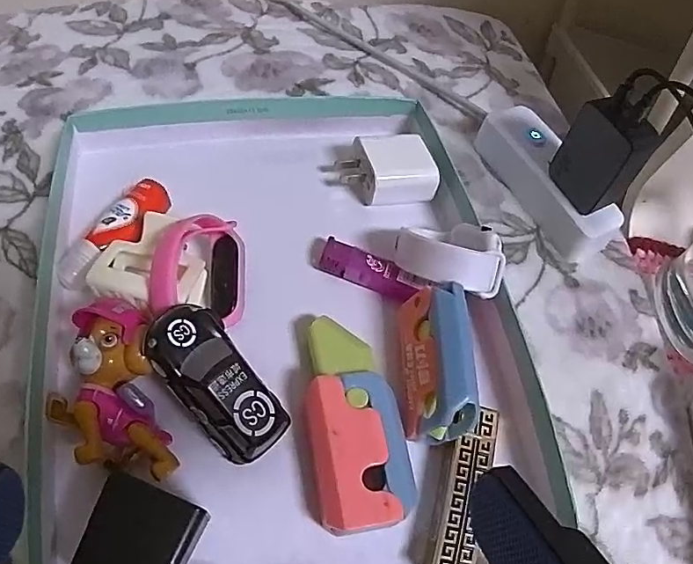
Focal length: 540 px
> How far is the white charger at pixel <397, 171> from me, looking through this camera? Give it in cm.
31.1 cm
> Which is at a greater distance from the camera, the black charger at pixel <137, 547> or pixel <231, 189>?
Pixel <231, 189>
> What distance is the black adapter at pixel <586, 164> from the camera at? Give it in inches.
11.9 in
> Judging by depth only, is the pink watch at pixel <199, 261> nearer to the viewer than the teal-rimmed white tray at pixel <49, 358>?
Nope
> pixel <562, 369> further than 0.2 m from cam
Yep
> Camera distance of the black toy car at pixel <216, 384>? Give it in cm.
20.3 cm
